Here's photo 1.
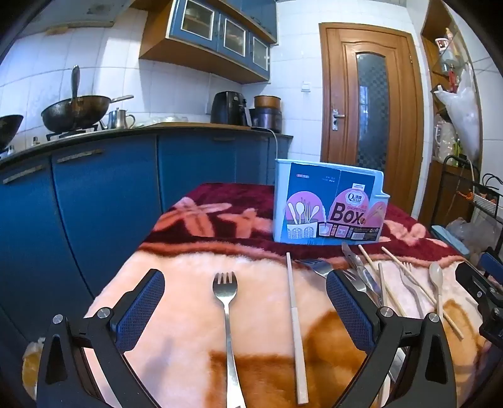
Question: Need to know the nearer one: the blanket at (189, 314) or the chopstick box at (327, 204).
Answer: the blanket

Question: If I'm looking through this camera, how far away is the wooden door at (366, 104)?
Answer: Estimated at 112.0 centimetres.

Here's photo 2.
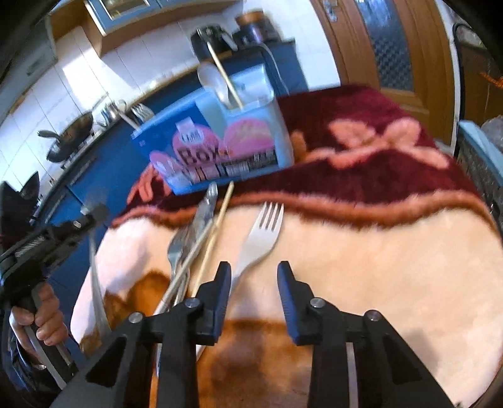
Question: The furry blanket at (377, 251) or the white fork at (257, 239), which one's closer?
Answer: The furry blanket, I think.

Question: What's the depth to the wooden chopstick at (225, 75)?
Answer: That's 19.2 centimetres.

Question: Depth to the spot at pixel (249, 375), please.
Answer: Somewhere near 9.1 centimetres.

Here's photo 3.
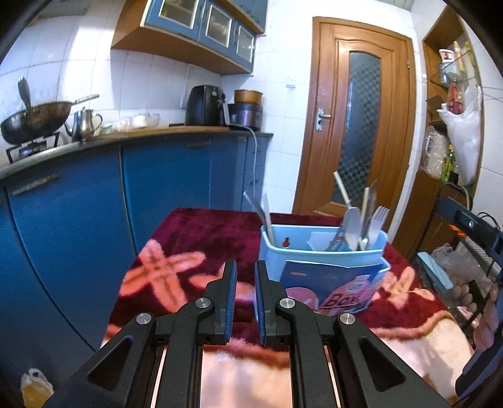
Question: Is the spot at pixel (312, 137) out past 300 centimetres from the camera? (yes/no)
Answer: No

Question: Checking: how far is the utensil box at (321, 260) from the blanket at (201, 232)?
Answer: Roughly 27.7 centimetres.

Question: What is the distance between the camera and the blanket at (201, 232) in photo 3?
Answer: Estimated at 40.1 centimetres.

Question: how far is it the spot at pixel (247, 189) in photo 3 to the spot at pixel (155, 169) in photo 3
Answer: approx 83.7 centimetres

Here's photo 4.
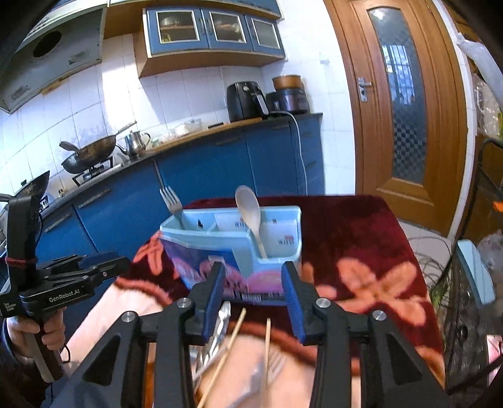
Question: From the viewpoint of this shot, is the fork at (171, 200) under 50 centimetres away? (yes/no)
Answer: Yes

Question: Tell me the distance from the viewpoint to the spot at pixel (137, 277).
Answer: About 33.9 centimetres from the camera.

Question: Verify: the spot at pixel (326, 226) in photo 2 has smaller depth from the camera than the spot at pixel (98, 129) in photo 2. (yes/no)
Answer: Yes

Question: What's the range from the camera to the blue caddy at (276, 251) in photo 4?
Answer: Maybe 27.2 centimetres.

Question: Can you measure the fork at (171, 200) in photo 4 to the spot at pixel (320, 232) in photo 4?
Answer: About 27.7 centimetres, straight-line.

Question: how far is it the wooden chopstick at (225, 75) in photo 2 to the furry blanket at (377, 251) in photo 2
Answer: Somewhere around 24.8 centimetres.

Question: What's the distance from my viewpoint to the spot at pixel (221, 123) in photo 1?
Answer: Depth: 119.3 centimetres.

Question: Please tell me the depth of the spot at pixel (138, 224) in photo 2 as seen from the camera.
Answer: Looks like 27.2 centimetres.

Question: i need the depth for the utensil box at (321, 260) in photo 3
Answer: Roughly 18.3 centimetres from the viewpoint.

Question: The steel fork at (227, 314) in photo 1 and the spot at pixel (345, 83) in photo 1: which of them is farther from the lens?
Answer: The more distant is the spot at pixel (345, 83) in photo 1.

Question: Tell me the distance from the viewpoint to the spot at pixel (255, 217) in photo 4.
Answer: 25.1 centimetres, roughly.

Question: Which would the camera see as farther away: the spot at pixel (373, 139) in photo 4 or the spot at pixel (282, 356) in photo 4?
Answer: The spot at pixel (373, 139) in photo 4 is deeper.

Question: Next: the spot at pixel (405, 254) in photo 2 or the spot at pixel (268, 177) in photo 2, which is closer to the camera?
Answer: The spot at pixel (405, 254) in photo 2 is in front.

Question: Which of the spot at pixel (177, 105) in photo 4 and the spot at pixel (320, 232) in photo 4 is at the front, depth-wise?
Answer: I'd say the spot at pixel (320, 232) in photo 4.

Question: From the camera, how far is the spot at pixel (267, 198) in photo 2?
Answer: It's 18.6 centimetres away.

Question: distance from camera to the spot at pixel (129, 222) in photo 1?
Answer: It's roughly 58.3 centimetres from the lens.

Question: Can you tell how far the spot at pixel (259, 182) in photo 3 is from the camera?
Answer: Roughly 158.8 centimetres from the viewpoint.

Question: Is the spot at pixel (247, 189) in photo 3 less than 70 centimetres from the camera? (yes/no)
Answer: No

